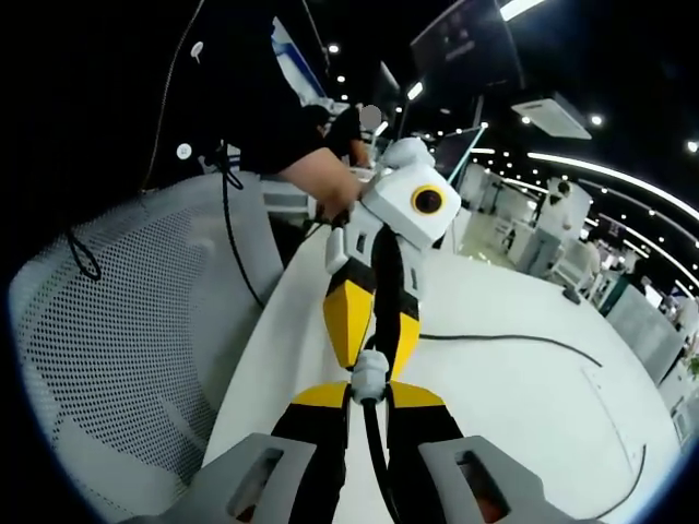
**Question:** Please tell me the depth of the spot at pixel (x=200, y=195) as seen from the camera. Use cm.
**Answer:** Roughly 19.9 centimeters.

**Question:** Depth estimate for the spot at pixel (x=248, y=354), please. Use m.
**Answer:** Estimated at 0.205 meters.

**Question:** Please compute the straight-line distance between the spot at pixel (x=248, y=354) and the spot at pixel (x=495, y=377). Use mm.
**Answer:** About 299 millimeters apart.

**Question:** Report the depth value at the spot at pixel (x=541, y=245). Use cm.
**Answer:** Approximately 260.4 centimeters.

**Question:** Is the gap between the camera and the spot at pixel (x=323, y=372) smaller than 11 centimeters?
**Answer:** no

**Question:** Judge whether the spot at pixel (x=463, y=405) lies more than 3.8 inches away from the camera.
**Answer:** yes

